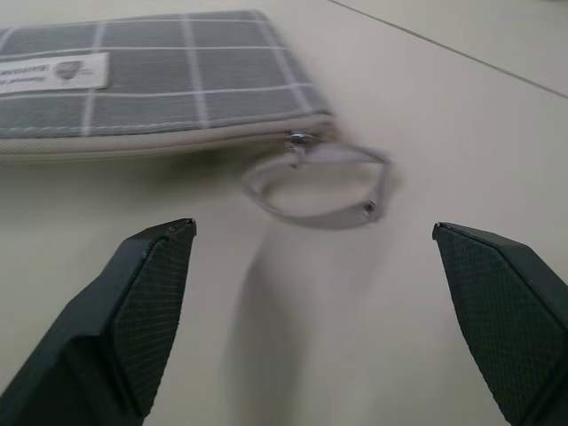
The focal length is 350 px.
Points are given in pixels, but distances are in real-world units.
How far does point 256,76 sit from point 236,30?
50 millimetres

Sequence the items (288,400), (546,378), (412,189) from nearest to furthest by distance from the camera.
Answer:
(546,378) < (288,400) < (412,189)

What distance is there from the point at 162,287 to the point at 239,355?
0.05 m

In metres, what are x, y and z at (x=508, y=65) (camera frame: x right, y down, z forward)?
(0.142, -0.092, 0.214)

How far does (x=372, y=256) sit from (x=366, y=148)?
5.1 cm

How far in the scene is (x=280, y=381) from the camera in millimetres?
108

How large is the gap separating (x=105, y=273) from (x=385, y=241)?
4.02 inches

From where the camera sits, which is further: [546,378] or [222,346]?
[222,346]

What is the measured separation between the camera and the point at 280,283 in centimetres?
12.6

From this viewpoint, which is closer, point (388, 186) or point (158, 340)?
point (158, 340)

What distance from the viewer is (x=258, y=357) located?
111 millimetres

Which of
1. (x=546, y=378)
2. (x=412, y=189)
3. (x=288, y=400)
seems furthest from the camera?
(x=412, y=189)

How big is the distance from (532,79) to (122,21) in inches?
9.33

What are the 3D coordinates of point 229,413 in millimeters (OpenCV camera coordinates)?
(-15, 59, 102)

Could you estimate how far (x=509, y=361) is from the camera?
2.64 inches

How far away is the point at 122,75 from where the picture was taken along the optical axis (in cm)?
14.9

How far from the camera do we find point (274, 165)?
0.508ft

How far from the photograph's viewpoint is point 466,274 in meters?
0.08

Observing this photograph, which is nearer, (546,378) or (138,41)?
(546,378)

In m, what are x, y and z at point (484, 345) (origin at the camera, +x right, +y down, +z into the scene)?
(0.044, 0.029, 0.075)

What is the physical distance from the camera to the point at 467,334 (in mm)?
82

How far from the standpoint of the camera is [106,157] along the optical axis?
12.8 centimetres

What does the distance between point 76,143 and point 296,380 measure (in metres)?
0.11
